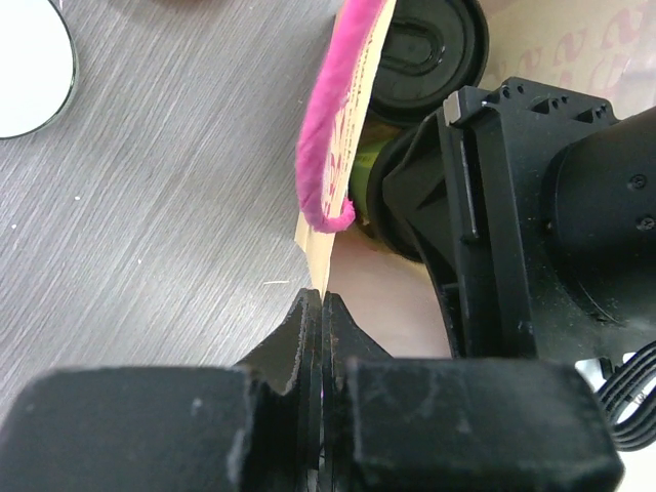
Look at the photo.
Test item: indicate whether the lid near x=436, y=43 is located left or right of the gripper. right
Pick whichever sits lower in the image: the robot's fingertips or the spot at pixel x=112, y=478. The spot at pixel x=112, y=478.
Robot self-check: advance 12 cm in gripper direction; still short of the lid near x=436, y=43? Yes.
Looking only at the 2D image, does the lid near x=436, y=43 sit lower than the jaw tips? No.
